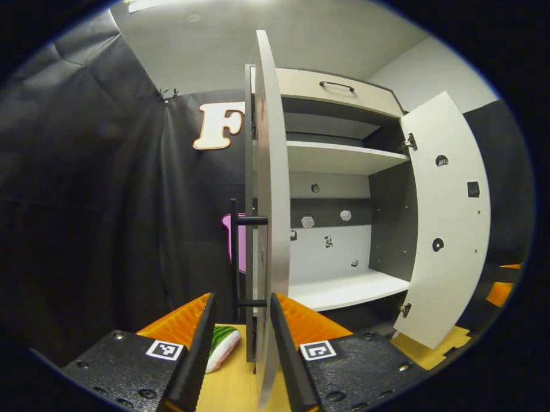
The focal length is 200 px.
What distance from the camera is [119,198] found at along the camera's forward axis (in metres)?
0.463

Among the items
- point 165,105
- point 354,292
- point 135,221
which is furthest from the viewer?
point 165,105

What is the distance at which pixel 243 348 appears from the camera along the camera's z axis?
0.532 metres

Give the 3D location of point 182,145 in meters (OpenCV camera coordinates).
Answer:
(-0.403, -0.310, 0.759)

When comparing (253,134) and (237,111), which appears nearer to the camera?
(253,134)

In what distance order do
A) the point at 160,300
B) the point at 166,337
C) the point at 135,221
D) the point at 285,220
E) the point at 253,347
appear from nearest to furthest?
the point at 166,337 → the point at 285,220 → the point at 253,347 → the point at 135,221 → the point at 160,300

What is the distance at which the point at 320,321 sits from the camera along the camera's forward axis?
0.310 ft

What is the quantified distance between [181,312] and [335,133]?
0.769 metres

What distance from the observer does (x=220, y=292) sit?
30.00 inches

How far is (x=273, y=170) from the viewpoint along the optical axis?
15.6 centimetres

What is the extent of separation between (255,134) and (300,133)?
14.24 inches

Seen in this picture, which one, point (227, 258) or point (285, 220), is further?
point (227, 258)

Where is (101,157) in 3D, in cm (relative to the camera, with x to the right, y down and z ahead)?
(-46.0, -15.7, 35.6)

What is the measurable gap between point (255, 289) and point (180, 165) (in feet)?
2.164

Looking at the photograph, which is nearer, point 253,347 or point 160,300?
point 253,347

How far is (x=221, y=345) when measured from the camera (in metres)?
0.466

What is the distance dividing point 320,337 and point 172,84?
1.264 m

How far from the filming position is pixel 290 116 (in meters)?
0.551

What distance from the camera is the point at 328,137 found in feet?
2.363

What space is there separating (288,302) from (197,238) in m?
0.720

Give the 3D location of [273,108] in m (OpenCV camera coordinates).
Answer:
(0.002, -0.102, 0.161)

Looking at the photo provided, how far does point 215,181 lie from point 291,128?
0.381 metres

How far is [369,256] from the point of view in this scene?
0.740 metres
